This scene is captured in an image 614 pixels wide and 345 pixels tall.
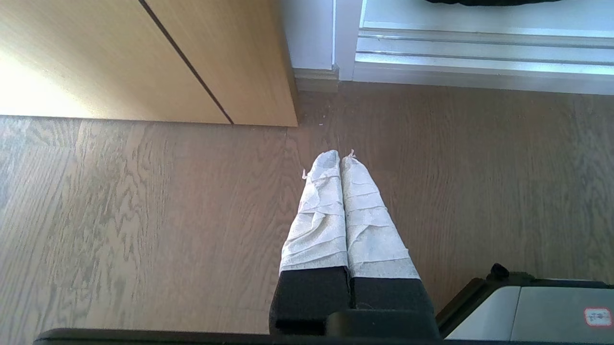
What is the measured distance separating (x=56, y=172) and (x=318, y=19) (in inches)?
28.06

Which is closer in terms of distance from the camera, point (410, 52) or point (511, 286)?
point (511, 286)

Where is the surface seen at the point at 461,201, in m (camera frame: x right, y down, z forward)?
(0.344, 0.055, 0.697)

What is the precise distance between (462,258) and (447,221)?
8.2 centimetres

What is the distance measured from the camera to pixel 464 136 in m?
0.730

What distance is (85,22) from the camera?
41.5 cm

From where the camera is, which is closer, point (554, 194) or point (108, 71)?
point (108, 71)

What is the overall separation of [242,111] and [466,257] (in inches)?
22.55

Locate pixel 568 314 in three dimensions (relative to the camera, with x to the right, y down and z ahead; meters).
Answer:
(0.338, 0.178, 0.403)

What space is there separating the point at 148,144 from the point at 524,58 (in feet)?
2.917

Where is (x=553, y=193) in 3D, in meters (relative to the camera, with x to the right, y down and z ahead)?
(0.549, 0.037, 0.692)

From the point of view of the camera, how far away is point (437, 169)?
2.346ft

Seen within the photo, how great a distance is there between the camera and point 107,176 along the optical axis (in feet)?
2.448

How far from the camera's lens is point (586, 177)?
697mm

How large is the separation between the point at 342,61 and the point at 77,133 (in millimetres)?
670

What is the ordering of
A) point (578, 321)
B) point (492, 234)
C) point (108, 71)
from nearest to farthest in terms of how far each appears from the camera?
point (578, 321) < point (108, 71) < point (492, 234)

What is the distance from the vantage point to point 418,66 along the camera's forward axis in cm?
71.1

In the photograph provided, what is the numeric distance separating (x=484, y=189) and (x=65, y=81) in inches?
34.84

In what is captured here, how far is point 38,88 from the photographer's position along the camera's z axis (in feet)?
2.047

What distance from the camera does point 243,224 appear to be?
707mm

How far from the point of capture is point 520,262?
663mm

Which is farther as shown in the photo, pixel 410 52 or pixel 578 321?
pixel 410 52

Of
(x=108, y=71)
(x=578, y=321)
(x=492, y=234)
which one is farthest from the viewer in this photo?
(x=492, y=234)
